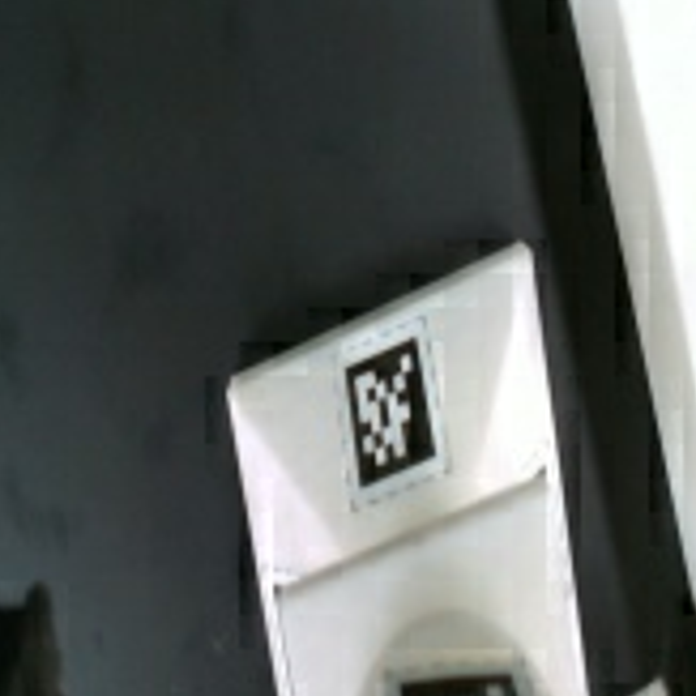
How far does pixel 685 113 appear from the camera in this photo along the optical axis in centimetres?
16.1

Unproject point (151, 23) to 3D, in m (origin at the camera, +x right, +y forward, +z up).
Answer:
(-0.055, 0.184, 0.051)

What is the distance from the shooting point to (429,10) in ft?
0.612

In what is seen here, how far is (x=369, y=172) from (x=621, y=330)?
77 millimetres

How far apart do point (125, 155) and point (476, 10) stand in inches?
3.98

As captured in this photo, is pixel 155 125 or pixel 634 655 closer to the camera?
pixel 155 125

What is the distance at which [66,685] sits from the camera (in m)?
0.207

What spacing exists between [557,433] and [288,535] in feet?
0.265

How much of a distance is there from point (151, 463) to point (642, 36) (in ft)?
0.479

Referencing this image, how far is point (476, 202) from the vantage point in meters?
0.193

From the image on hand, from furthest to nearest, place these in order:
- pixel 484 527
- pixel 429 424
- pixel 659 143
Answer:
1. pixel 429 424
2. pixel 659 143
3. pixel 484 527

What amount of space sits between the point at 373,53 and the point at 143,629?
119 mm

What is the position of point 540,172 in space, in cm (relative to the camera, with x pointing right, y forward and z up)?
(5.4, 19.3, 2.8)

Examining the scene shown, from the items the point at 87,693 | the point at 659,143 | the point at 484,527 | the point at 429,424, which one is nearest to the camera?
the point at 484,527

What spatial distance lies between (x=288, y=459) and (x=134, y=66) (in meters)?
0.076

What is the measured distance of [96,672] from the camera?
207mm

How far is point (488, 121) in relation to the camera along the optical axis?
7.50 inches

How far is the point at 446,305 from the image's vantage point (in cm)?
18.5

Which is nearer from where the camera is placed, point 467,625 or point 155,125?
point 467,625

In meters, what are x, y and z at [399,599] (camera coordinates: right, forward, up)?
(0.010, 0.141, -0.029)

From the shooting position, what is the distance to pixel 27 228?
0.624ft

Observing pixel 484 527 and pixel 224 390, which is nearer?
pixel 484 527

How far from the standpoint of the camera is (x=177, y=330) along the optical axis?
0.195 m
